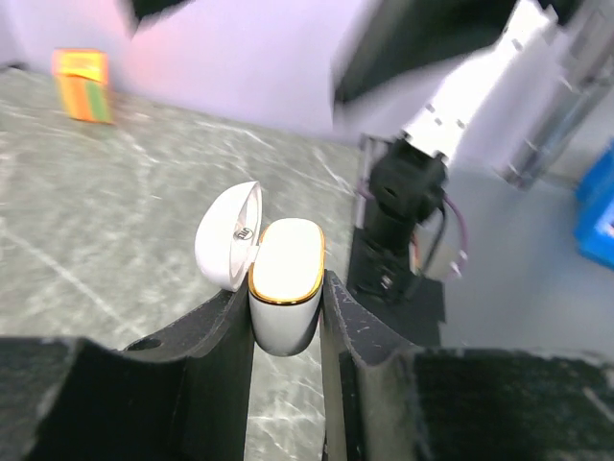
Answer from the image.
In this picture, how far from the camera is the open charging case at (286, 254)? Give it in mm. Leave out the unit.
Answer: 124
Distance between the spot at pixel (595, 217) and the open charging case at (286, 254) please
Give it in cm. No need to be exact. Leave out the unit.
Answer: 61
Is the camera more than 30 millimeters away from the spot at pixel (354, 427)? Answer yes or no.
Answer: yes
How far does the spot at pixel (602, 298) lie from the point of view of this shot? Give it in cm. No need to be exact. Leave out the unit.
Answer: 52
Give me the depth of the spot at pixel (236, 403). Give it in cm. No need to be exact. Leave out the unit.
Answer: 10
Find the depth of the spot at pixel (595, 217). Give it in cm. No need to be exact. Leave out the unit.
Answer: 55
